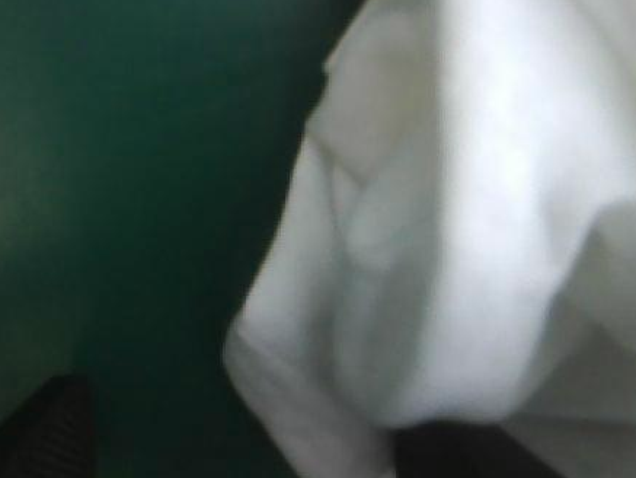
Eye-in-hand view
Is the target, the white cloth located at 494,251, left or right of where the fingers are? Right.
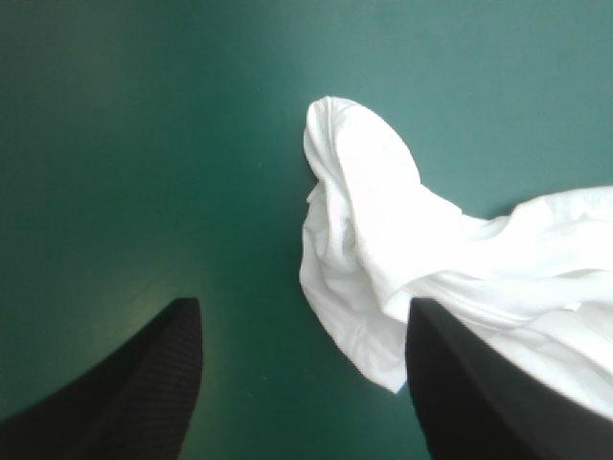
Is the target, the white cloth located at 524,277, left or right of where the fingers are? Right.
